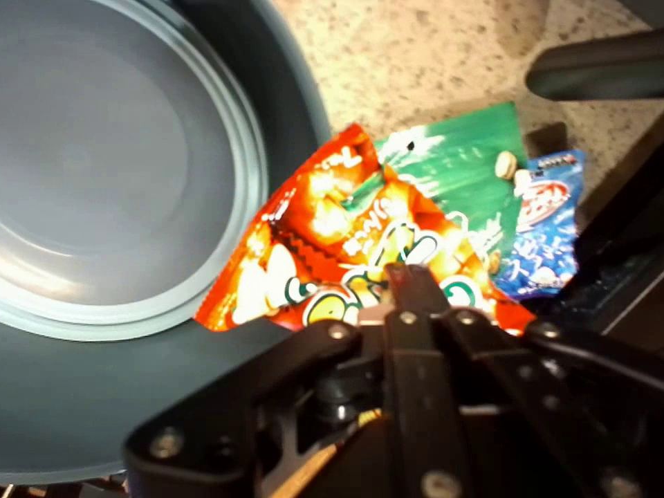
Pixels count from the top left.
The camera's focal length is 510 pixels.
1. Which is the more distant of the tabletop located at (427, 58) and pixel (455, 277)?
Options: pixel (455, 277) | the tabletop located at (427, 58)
the tabletop located at (427, 58)
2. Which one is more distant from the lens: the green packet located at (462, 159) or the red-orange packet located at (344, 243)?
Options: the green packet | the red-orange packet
the green packet
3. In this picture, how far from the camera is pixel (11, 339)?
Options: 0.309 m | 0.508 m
0.309 m
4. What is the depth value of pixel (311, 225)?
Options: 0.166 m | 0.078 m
0.166 m
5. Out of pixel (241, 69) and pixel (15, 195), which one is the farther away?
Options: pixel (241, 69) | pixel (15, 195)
pixel (15, 195)
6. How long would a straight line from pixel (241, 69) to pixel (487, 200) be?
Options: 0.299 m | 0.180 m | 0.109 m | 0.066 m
0.180 m
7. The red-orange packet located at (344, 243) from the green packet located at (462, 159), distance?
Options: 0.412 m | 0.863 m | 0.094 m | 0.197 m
0.197 m
